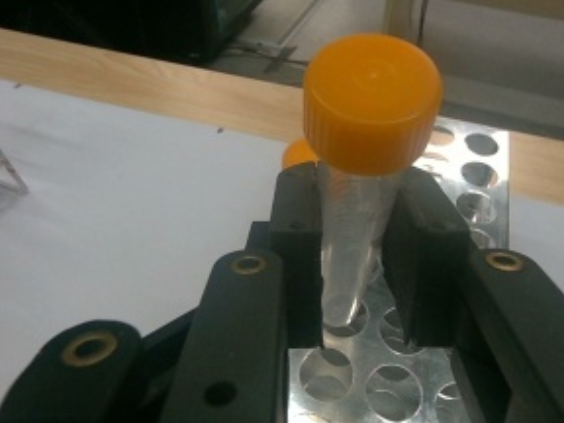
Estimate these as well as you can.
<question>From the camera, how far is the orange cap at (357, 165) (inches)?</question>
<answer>Approximately 2.3 in.</answer>
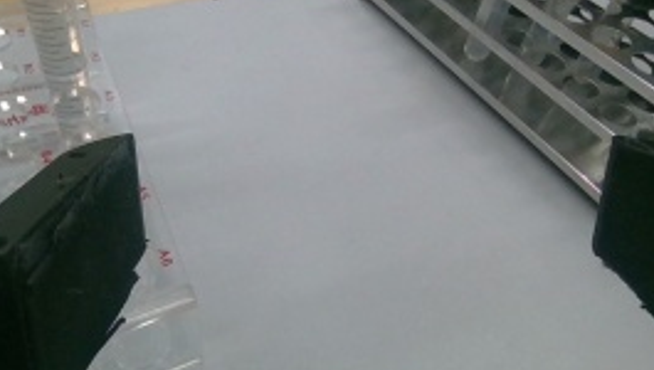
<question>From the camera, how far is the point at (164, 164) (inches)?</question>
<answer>Approximately 10.3 in.</answer>
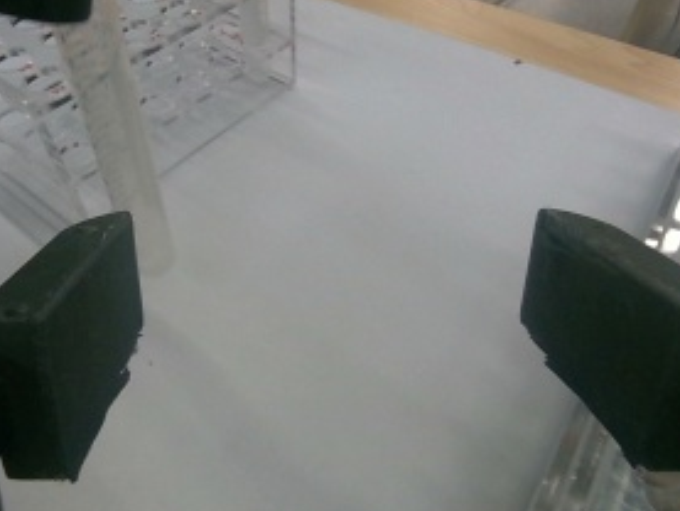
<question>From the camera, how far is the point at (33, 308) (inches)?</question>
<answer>Approximately 2.5 in.</answer>
